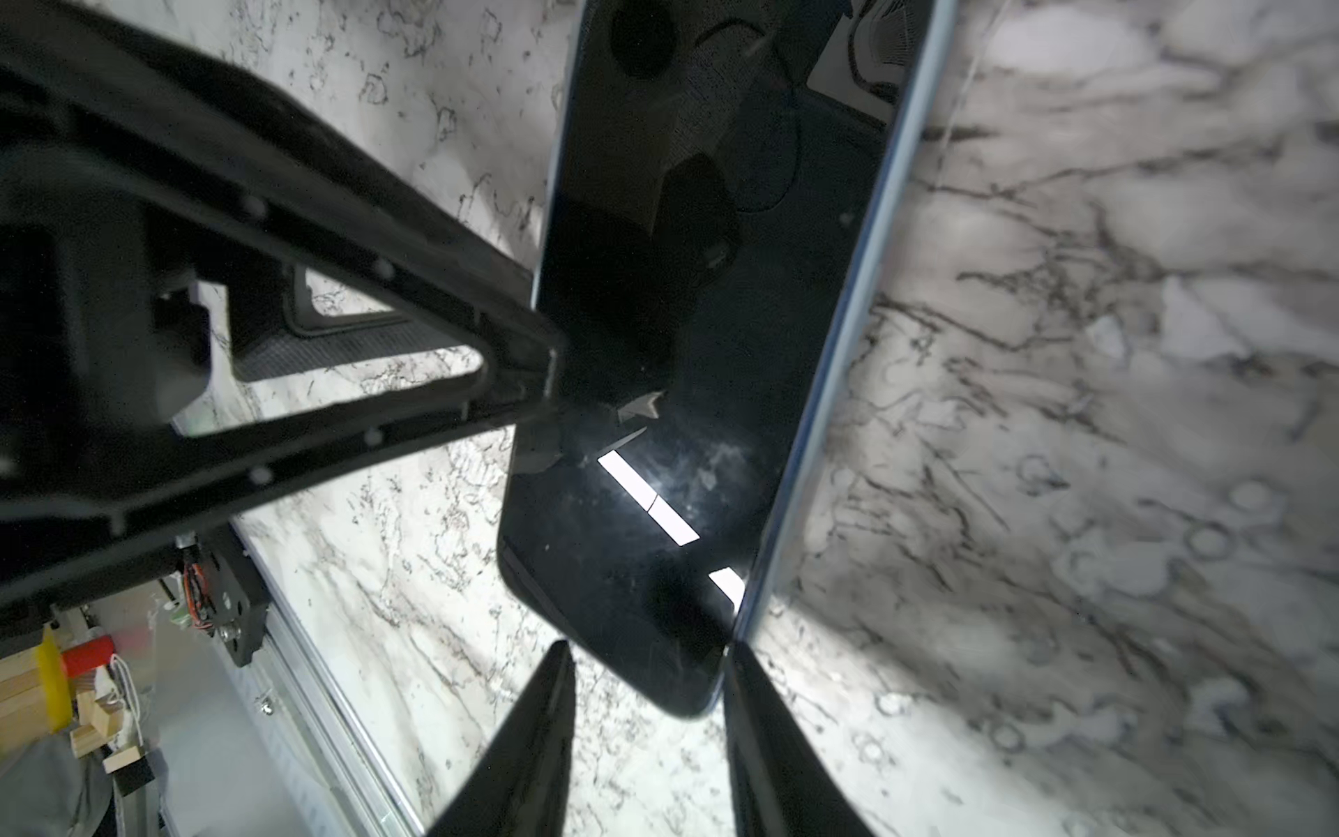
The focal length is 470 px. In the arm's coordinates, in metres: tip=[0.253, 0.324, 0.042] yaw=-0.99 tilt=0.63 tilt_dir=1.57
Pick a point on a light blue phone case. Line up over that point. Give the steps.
Light blue phone case: pixel (855, 304)
Spot straight below the gripper: (687, 620)
Error right in the picture ~ 0.033 m
Error up in the picture ~ 0.068 m
Picture right, in the arm's axes = (cos(yaw), sin(yaw)) = (cos(-0.99), sin(-0.99)) = (0.549, -0.836)
Picture up, in the arm's axes = (-sin(yaw), cos(yaw)) = (0.836, 0.549)
Move = error right * picture right + error up * picture up = 0.033 * (0.549, -0.836) + 0.068 * (0.836, 0.549) = (0.075, 0.010) m
Target = tip + move = (0.253, 0.324) + (0.075, 0.010) = (0.328, 0.334) m
Length of the move = sqrt(0.075**2 + 0.010**2) = 0.076 m
Lined up before the move (within 0.02 m)? 0.076 >= 0.02, so no
